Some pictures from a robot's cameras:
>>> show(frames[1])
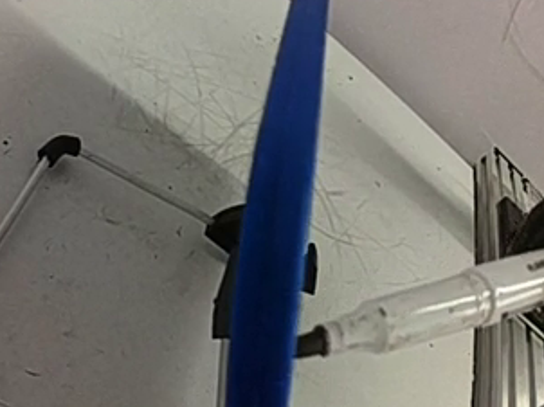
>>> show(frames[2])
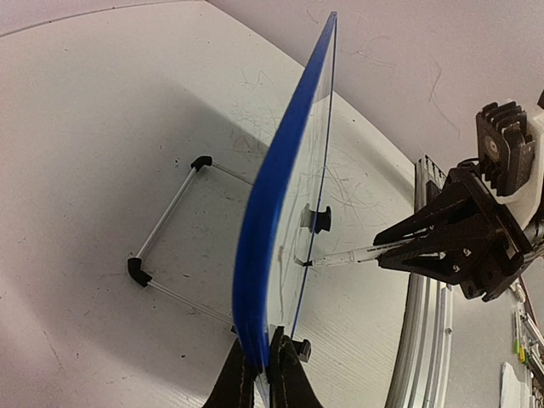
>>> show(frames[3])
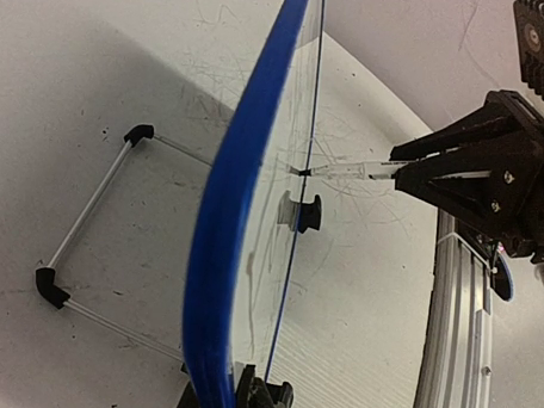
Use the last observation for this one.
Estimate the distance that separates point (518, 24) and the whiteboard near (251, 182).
Estimated: 20 cm.
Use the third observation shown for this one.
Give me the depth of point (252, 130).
It's roughly 6 cm from the lens.
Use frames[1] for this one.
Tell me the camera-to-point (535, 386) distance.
Its depth is about 47 cm.
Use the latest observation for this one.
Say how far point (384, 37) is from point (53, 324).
Looks like 66 cm.
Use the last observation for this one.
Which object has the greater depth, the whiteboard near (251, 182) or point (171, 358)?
Point (171, 358) is deeper.
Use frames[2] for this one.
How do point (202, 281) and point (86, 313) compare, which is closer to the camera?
That's point (86, 313).
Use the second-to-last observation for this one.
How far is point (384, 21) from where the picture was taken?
Approximately 54 cm.
